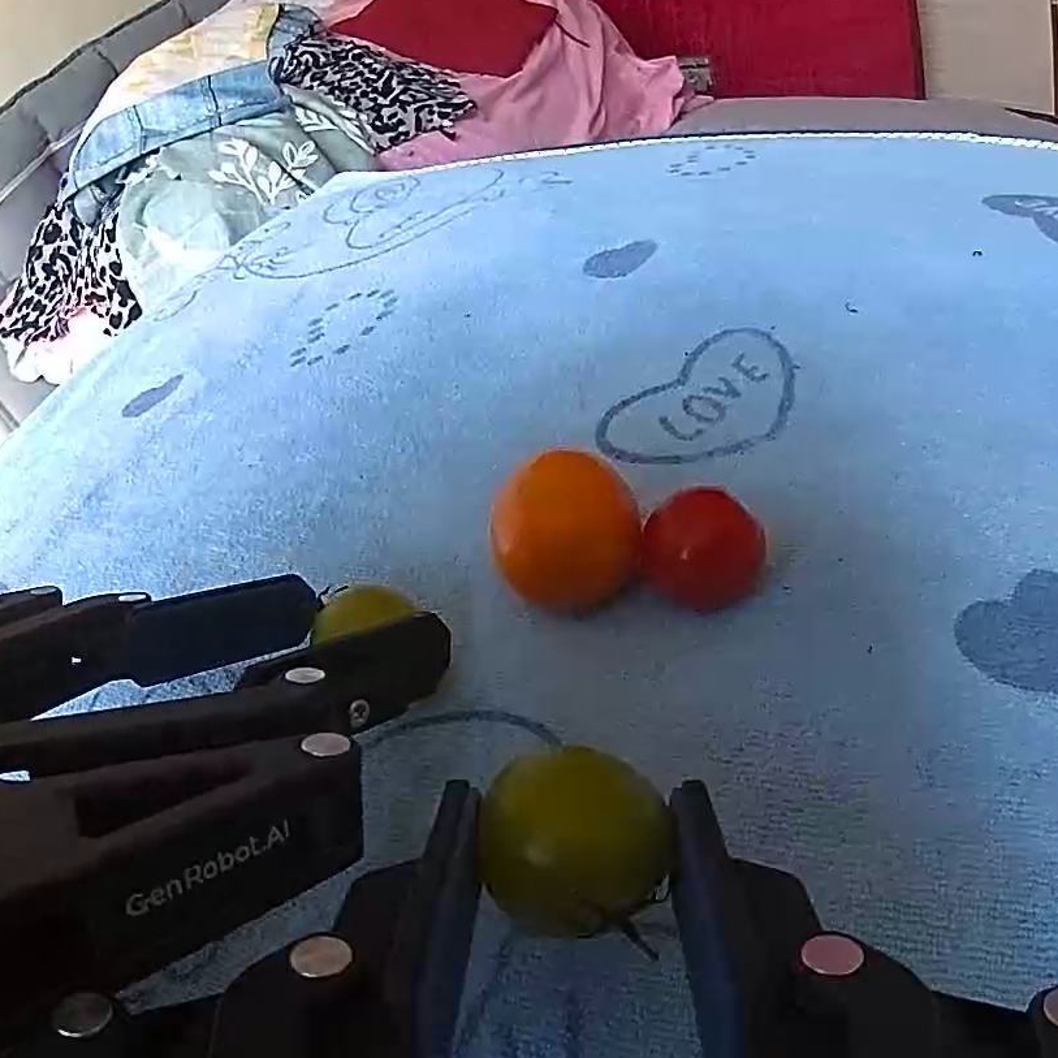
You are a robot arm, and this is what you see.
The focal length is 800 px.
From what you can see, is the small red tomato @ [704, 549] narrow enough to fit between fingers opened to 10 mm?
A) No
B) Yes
A) No

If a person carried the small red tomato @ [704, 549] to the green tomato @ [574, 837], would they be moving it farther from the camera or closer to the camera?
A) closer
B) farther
A) closer

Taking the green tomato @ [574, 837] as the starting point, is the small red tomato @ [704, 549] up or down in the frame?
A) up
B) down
A) up

